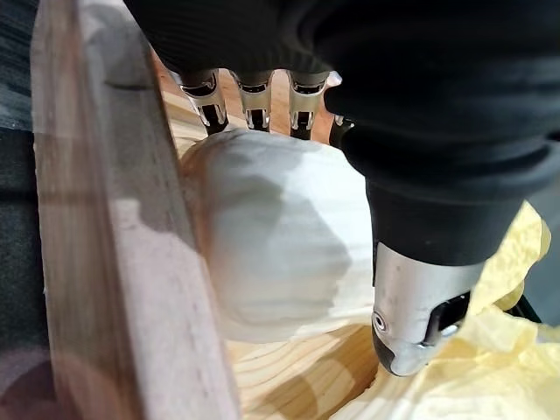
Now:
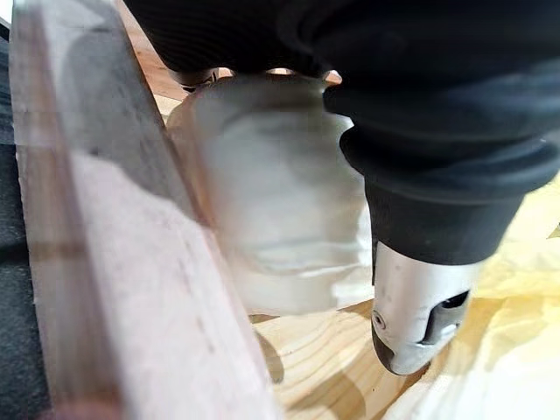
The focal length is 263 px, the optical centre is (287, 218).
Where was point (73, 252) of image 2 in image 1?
moved
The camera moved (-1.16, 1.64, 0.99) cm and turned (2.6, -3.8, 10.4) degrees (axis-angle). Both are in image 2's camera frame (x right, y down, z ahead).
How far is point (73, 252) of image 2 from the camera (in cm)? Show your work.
In image 1: it moved, so can't triangulate
Estimated depth ≈ 6.7 cm
